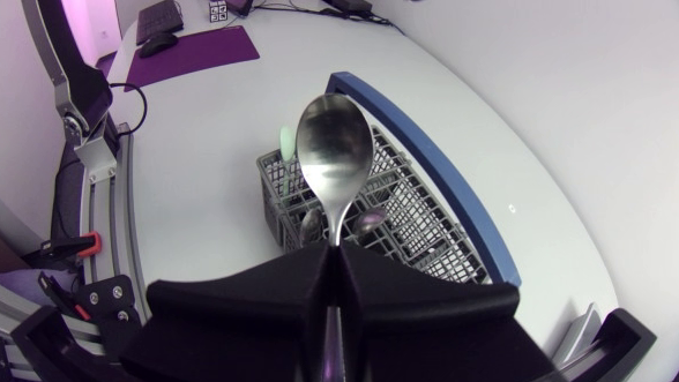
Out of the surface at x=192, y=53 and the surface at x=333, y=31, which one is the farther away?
the surface at x=333, y=31
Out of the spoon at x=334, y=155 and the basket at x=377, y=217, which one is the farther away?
the basket
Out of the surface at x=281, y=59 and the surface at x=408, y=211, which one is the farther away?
the surface at x=281, y=59
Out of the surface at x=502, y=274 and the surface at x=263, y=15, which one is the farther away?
the surface at x=263, y=15
